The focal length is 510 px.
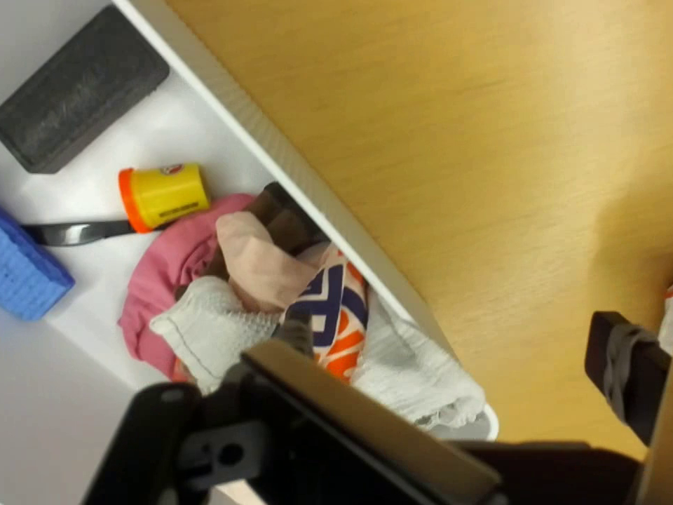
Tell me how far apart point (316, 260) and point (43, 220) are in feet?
0.75

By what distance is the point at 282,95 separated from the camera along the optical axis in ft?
1.33

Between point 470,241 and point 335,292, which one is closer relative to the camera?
point 335,292

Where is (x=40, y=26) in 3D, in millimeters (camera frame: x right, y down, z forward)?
(-176, -134, 313)

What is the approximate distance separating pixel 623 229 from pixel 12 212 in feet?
1.71

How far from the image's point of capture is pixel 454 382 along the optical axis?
0.30 metres

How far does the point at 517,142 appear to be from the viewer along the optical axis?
0.43 m

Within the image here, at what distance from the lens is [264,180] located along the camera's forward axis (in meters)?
0.42

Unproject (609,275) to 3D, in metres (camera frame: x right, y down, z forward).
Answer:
(0.258, 0.022, 0.477)

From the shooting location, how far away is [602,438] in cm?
55.2

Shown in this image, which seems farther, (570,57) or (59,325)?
(59,325)

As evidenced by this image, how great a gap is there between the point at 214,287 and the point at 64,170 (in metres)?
0.17

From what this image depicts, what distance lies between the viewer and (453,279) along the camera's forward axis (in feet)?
1.55

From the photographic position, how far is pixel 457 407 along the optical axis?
0.32 metres

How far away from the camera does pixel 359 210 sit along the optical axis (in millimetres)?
444

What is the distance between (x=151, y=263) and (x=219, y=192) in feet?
0.26

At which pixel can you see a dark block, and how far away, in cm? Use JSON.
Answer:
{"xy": [79, 92], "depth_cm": 37.0}

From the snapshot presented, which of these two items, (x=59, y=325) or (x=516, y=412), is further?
(x=516, y=412)
